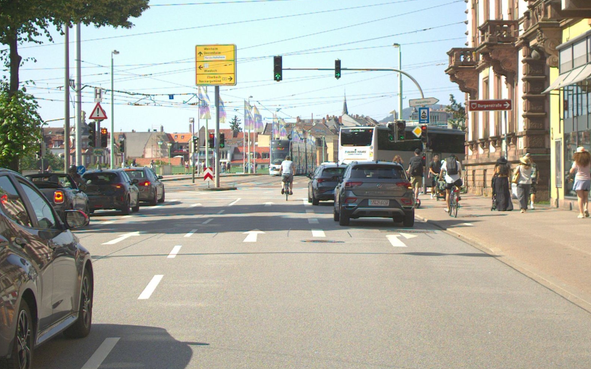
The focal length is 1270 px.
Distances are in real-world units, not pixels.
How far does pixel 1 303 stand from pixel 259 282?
8182 millimetres

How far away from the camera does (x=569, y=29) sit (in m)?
37.1

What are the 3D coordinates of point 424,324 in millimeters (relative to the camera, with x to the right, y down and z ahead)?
(1195, 1288, 11767)

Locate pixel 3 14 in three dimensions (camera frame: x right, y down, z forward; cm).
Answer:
(-717, -414, 3127)

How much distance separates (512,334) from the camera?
37.5 feet

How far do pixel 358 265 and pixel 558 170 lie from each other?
26266mm

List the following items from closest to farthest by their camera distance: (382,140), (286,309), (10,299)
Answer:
1. (10,299)
2. (286,309)
3. (382,140)

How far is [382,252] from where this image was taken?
68.2ft

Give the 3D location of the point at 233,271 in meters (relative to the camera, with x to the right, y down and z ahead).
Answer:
(-0.84, 1.16, 17.11)

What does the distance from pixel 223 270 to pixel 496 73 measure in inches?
1463

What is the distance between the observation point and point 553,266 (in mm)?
18323

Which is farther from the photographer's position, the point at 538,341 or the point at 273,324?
the point at 273,324

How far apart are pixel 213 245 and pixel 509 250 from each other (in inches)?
201

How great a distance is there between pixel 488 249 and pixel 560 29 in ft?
55.4

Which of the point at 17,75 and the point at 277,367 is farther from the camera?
the point at 17,75

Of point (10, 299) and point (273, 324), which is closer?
point (10, 299)

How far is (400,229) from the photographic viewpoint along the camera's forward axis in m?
27.7

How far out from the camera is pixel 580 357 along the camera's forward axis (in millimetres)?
10177

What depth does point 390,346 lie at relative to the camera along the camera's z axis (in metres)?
10.4

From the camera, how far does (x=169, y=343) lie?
1056cm

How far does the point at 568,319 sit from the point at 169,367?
4796mm

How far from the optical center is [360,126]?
65.9m

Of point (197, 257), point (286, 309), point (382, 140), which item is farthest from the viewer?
point (382, 140)
